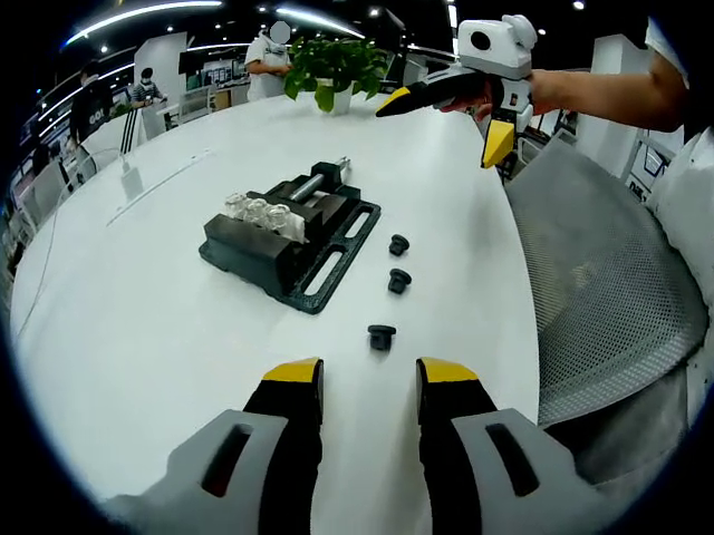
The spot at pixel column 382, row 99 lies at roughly 1193 millimetres from the camera.
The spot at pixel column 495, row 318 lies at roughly 178 millimetres from the camera.
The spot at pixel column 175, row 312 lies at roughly 141 millimetres from the camera.
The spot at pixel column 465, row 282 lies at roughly 204 millimetres from the camera.
